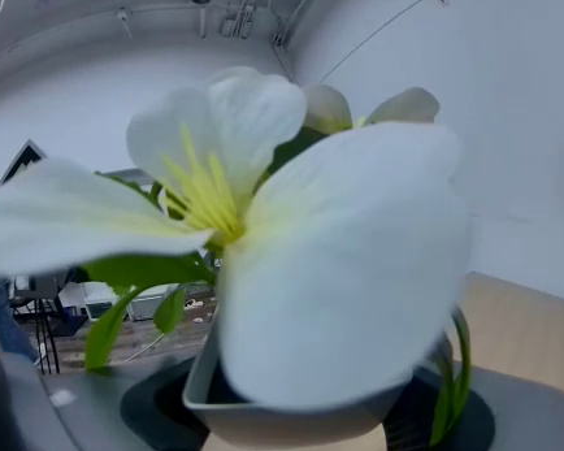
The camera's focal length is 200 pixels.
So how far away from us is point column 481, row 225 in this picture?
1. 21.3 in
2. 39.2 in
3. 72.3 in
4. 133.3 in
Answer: 1.
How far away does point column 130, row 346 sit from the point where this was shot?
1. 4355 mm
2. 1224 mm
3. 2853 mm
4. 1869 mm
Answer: 2.
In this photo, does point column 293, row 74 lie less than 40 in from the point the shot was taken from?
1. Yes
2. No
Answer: 2.
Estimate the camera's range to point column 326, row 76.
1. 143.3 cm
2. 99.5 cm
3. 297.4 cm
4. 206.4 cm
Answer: 1.
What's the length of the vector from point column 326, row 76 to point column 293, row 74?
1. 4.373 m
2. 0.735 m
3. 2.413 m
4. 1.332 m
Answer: 2.
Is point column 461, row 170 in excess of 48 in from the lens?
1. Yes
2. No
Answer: 2.
